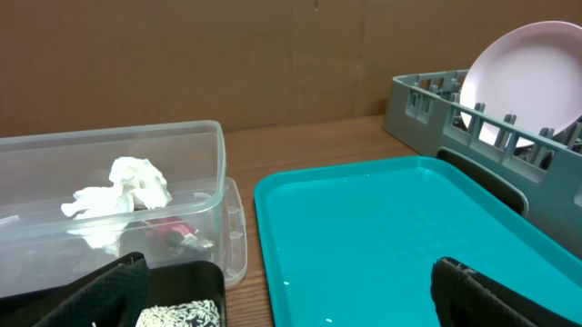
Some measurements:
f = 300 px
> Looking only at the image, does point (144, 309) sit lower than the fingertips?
Yes.
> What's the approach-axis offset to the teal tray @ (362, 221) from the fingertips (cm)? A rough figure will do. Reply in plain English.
The along-axis distance from the fingertips to the teal tray @ (362, 221) works out to 22 centimetres.
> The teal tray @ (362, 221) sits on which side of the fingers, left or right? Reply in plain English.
The teal tray @ (362, 221) lies to the gripper's right.
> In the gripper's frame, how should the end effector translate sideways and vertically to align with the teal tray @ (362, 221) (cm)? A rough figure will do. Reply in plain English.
Aligning the claw with the teal tray @ (362, 221) in the gripper's own frame takes 9 centimetres to the right and 15 centimetres down.
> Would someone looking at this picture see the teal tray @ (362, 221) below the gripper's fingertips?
No.
